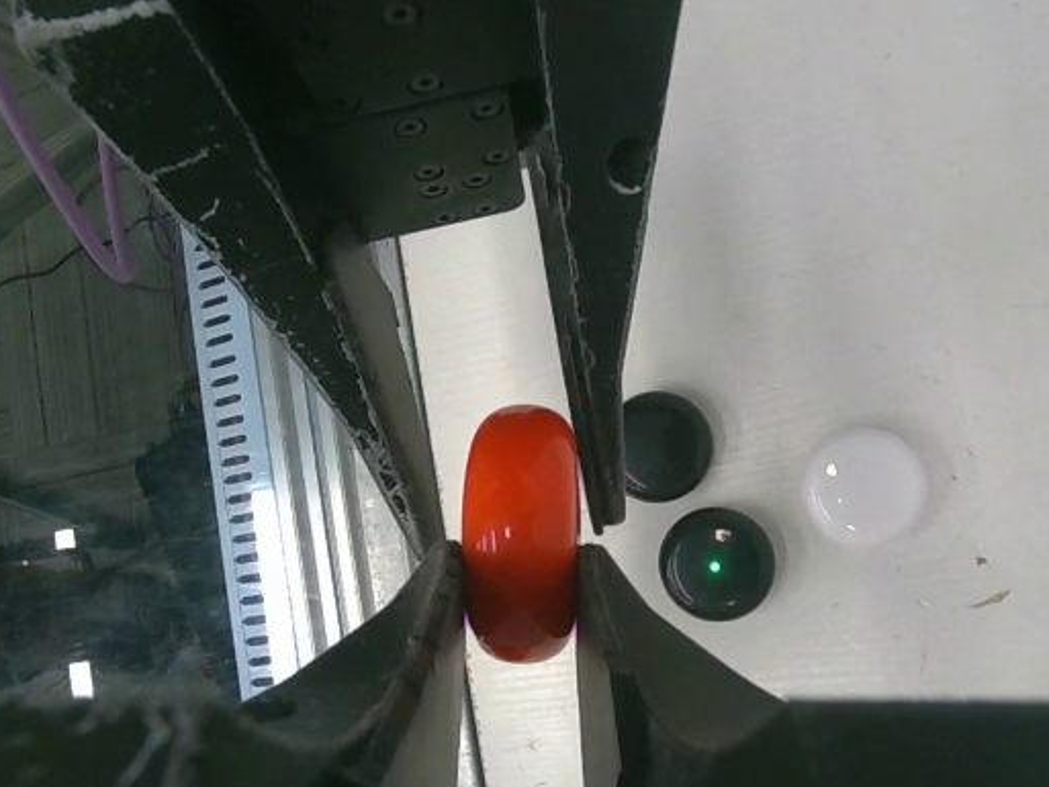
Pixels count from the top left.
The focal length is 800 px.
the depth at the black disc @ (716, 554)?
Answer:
Around 0.334 meters.
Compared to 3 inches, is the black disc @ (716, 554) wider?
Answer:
No.
